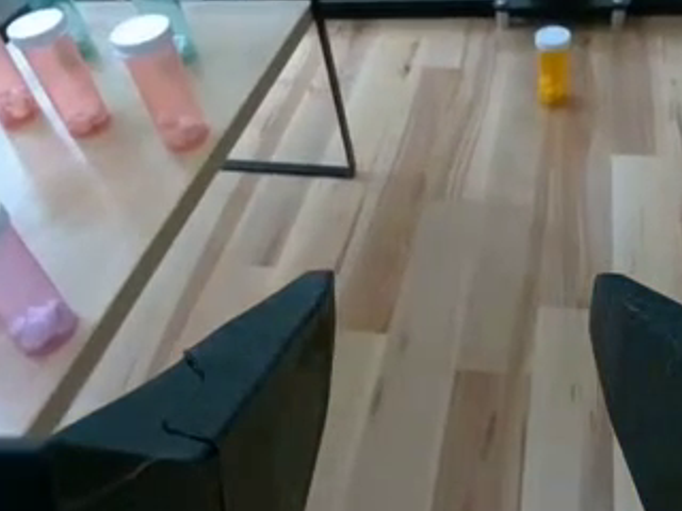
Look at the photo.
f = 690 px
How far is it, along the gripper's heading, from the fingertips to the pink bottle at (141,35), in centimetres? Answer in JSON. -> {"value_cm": 20.7}
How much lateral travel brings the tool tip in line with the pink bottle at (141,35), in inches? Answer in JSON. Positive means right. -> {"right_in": -5.1}
